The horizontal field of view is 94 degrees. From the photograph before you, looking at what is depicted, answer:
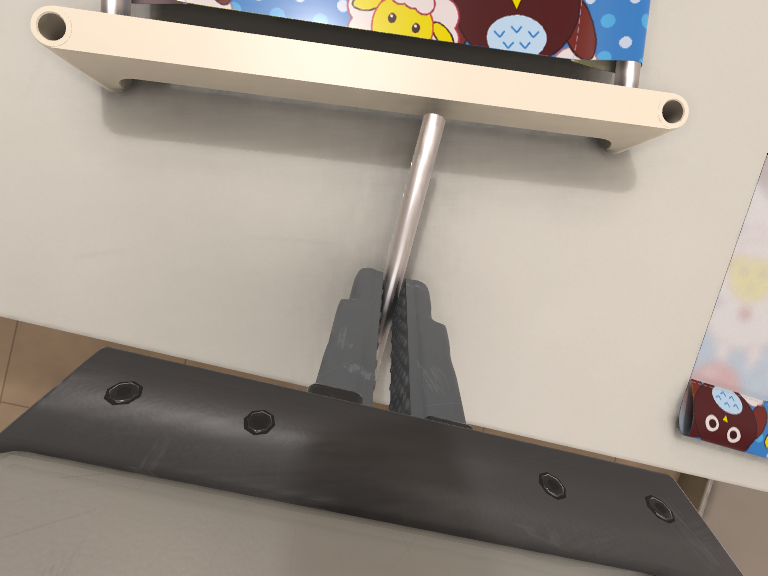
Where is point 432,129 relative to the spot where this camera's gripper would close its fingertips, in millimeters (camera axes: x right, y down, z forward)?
(18, -68, -7)

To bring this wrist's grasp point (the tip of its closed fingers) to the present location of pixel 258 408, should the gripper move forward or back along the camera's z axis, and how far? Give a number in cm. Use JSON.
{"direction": "back", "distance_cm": 9.4}

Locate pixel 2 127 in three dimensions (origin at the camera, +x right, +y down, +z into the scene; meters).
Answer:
(-0.177, -0.075, 0.165)

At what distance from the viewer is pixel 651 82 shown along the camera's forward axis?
0.619ft

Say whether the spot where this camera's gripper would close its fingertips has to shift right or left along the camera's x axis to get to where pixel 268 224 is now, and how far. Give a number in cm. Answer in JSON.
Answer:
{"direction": "left", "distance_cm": 6.0}

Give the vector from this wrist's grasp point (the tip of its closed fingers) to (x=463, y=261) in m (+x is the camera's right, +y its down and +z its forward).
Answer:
(0.040, -0.017, 0.034)

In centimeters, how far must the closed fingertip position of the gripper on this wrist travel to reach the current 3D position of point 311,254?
5.2

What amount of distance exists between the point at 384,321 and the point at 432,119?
8.6cm

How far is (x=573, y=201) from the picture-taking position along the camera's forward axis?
7.47 inches

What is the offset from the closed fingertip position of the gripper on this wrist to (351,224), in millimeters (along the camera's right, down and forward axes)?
(-18, -35, 29)

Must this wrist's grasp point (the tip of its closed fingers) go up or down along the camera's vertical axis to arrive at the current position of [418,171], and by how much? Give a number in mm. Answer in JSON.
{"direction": "up", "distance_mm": 51}

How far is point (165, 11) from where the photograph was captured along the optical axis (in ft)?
0.550

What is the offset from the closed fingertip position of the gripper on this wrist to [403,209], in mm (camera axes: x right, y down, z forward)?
(6, -36, -4)

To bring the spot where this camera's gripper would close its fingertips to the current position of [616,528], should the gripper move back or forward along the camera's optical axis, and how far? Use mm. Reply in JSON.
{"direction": "back", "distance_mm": 95}

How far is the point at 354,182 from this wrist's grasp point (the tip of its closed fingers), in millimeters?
65

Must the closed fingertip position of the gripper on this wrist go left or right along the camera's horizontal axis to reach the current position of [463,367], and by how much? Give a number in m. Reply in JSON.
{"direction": "right", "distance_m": 0.041}

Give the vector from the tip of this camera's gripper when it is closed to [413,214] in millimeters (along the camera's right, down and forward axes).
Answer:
(10, -33, -5)

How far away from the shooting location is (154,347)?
0.583ft
